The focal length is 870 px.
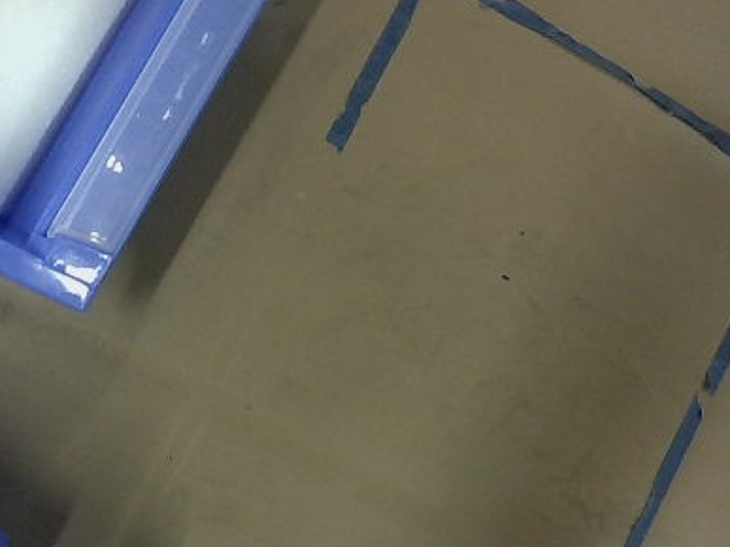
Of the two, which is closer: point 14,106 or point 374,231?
point 14,106

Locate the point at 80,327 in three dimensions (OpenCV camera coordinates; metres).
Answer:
(-0.134, 0.025, 0.401)

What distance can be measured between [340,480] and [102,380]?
127 mm

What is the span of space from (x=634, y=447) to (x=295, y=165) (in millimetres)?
231

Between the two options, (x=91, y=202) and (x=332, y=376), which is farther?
(x=332, y=376)

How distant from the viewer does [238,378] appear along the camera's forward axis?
41.9 cm

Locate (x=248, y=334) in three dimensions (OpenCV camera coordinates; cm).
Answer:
(-5.7, 3.0, 42.0)

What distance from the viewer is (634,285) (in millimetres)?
468

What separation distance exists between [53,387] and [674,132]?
340 millimetres

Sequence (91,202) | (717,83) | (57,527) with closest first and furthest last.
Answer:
(91,202) < (57,527) < (717,83)

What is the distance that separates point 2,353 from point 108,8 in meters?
0.163

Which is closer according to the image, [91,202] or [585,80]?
[91,202]

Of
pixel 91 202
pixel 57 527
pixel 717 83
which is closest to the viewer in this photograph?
pixel 91 202

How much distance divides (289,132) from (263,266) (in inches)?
2.60

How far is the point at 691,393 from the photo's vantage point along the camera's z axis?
18.72 inches

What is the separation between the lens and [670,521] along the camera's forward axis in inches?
18.61

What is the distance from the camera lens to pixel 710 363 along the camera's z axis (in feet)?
1.568

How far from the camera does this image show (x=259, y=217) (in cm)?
42.1

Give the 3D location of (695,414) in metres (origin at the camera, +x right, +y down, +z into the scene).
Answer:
(0.174, 0.075, 0.476)

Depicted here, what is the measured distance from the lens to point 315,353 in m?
0.428

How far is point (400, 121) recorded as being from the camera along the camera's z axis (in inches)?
17.24

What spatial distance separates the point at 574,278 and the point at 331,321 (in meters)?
0.129

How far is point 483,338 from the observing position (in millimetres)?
448
